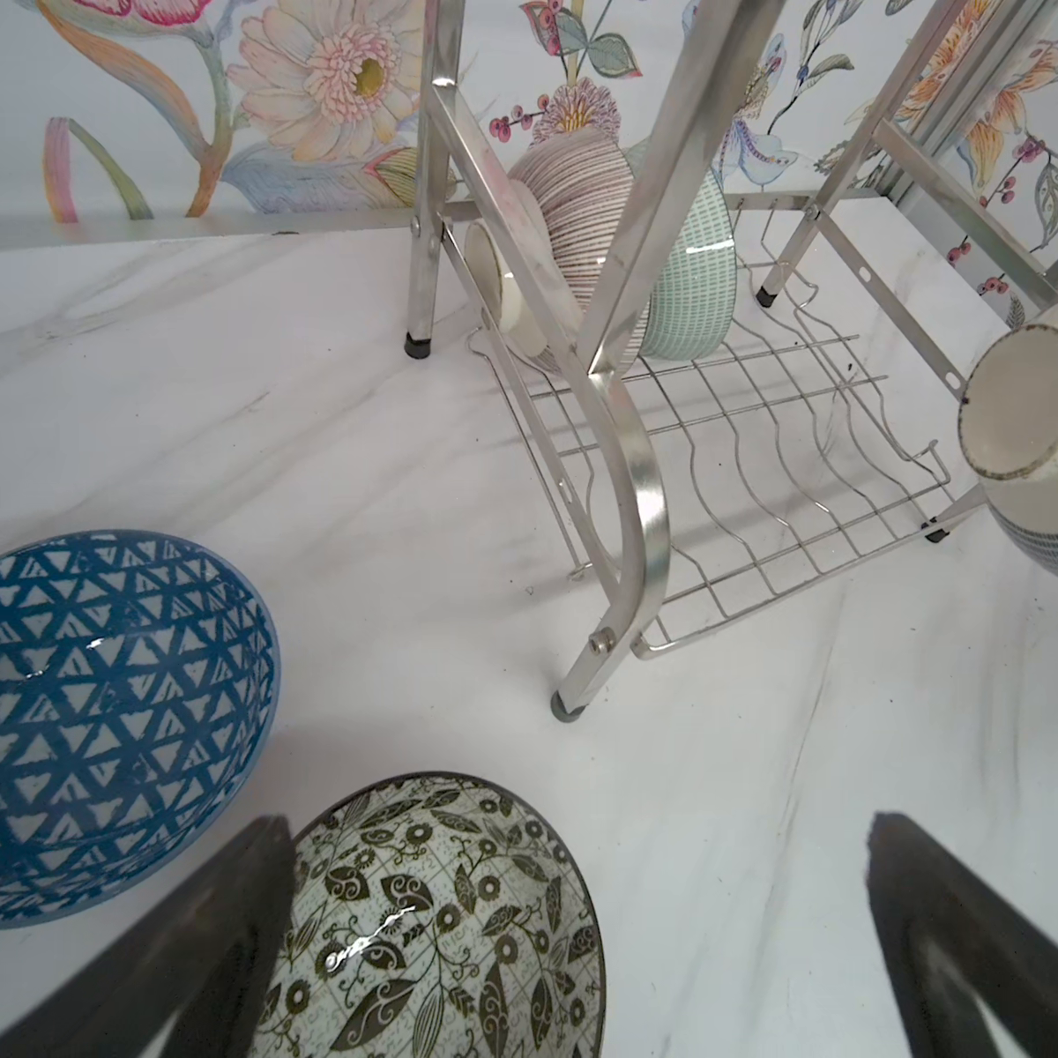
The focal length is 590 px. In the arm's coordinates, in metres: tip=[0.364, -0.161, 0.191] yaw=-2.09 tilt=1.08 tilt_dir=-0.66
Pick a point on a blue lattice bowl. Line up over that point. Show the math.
Blue lattice bowl: pixel (47, 733)
Going straight down, the gripper lands at: (463, 907)
Offset right in the image ≈ -0.161 m
Offset up in the image ≈ 0.051 m
Image right, in the arm's axes = (cos(yaw), sin(yaw)) = (cos(-2.09), sin(-2.09)) = (-0.496, -0.868)
Image up, in the arm's axes = (-sin(yaw), cos(yaw)) = (0.868, -0.496)
Move = offset right × image right + offset up × image up = -0.161 × (-0.496, -0.868) + 0.051 × (0.868, -0.496) = (0.124, 0.114) m
New position = tip + move = (0.364, -0.161) + (0.124, 0.114) = (0.488, -0.047) m
Distance to move = √(0.124² + 0.114²) = 0.168 m
Lined up to begin with (within 0.02 m)? 0.168 ≥ 0.02, so no
